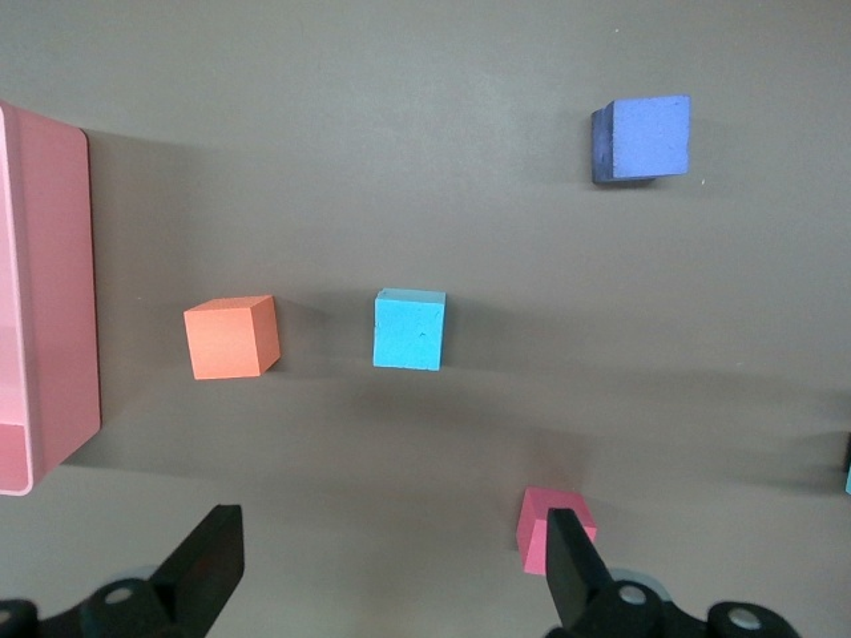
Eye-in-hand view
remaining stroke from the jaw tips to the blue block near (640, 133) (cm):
25
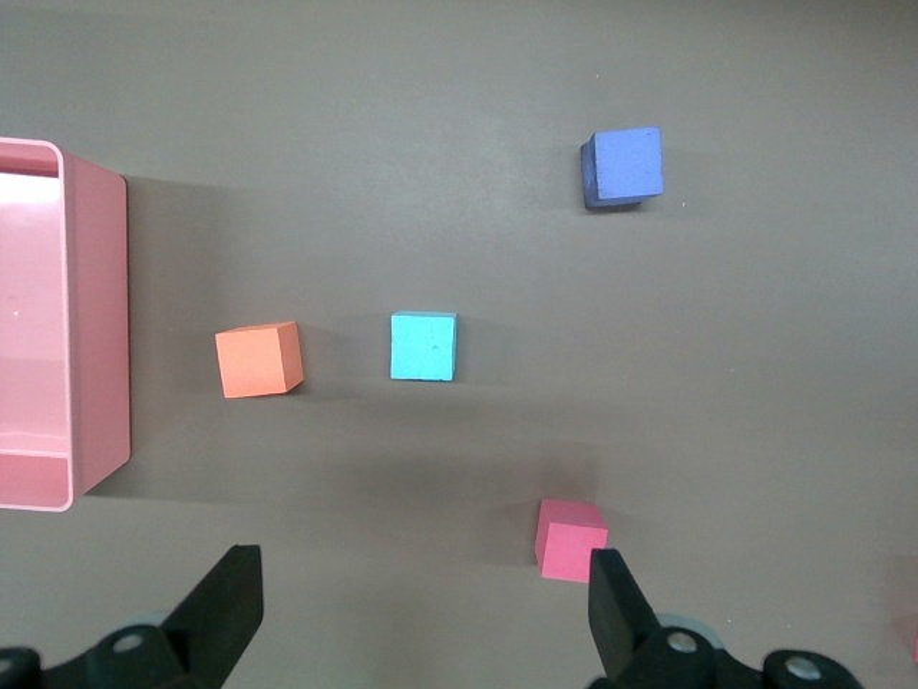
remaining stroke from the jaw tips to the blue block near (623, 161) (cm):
35
